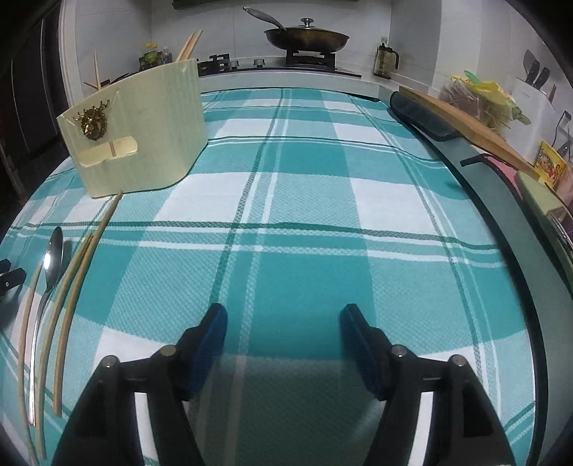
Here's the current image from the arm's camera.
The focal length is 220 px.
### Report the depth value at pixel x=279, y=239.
about 15.5 cm

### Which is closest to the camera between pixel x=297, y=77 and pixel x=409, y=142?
pixel x=409, y=142

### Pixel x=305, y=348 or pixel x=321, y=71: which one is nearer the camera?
pixel x=305, y=348

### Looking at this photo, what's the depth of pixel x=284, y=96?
about 42.8 cm

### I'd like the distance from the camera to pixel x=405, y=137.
about 30.7 cm

